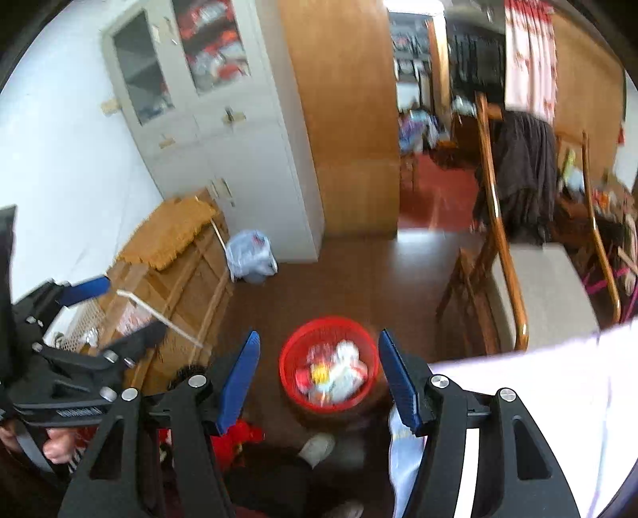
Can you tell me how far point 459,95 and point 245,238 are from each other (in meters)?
3.323

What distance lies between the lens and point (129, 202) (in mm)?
965

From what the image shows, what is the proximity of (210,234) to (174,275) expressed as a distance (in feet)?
1.084

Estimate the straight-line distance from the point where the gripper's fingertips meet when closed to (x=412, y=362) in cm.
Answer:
5.2

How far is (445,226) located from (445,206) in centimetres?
32.3

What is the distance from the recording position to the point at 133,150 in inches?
35.98

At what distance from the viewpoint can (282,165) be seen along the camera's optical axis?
1.037 metres

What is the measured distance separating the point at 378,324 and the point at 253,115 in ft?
3.627

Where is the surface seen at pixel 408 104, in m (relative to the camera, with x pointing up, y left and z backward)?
(2.555, -1.341, -2.950)

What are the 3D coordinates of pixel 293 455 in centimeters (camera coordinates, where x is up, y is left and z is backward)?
(-75.4, 11.4, -79.8)

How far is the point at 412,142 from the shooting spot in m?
1.939

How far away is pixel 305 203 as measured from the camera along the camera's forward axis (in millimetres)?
1220

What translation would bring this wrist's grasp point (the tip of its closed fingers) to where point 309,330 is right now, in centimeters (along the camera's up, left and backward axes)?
(-10.1, 2.8, -42.7)

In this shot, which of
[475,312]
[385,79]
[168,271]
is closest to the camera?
[475,312]

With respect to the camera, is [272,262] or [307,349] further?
[272,262]

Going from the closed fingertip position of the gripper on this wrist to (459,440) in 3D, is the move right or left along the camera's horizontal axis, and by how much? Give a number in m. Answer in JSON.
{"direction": "right", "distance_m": 0.039}

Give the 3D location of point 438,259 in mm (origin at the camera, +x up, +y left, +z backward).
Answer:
(71, -734, -1413)

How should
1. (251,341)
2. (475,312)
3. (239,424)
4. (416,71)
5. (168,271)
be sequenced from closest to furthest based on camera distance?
1. (251,341)
2. (239,424)
3. (475,312)
4. (168,271)
5. (416,71)

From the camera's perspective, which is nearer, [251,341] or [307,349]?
[251,341]

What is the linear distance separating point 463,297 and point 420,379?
87.7 centimetres

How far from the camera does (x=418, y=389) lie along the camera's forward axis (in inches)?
3.01

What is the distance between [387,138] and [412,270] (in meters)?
0.786

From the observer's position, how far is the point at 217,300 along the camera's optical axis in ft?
3.946

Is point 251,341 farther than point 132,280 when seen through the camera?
No

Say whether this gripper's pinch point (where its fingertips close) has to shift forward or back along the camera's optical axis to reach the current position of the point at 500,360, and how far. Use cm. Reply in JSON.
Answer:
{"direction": "forward", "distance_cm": 13.3}

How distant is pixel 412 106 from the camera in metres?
2.828

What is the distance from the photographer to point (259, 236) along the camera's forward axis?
4.457 ft
